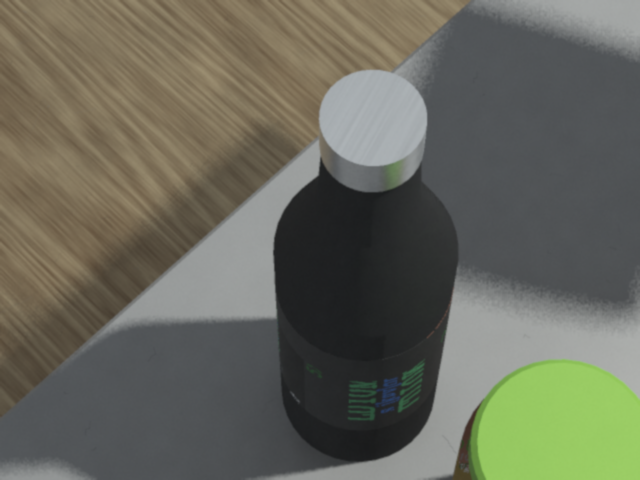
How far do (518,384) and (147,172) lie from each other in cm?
87.5

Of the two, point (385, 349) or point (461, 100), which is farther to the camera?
point (461, 100)

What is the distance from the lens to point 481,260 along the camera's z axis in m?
0.752

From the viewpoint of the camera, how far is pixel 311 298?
1.931 ft

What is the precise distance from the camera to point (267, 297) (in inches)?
29.38

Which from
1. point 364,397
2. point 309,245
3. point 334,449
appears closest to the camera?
point 309,245

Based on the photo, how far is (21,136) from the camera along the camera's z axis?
145.7 centimetres

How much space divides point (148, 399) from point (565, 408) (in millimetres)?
198

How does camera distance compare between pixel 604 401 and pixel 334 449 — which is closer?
pixel 604 401

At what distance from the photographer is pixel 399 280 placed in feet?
1.891

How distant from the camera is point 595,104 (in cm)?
78.0

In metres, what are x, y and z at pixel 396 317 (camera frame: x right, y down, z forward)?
(0.024, 0.024, 0.588)

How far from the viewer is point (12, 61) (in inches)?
58.40

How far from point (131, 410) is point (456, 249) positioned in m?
0.183

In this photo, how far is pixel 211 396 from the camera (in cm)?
73.0

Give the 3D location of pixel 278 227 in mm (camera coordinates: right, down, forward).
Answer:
(-13, -4, 605)

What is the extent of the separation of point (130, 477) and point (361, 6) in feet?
2.758
